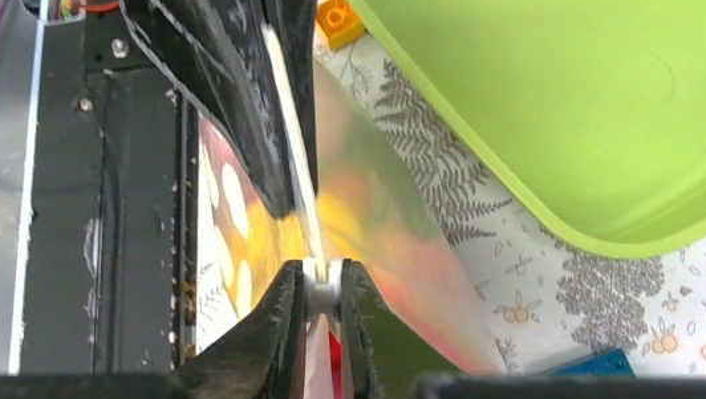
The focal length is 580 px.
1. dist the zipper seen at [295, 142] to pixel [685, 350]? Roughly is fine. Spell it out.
Three hundred fifty-six millimetres.
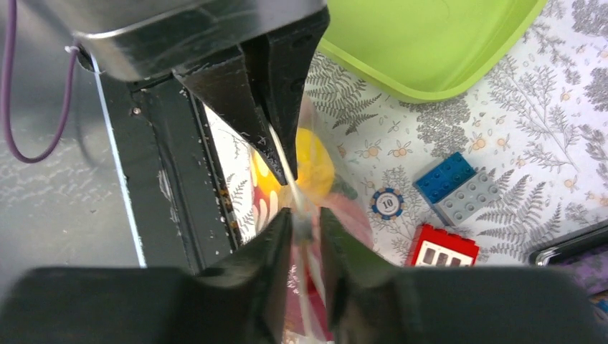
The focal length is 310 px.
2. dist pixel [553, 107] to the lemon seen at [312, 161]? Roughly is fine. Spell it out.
Three hundred thirty-four millimetres.
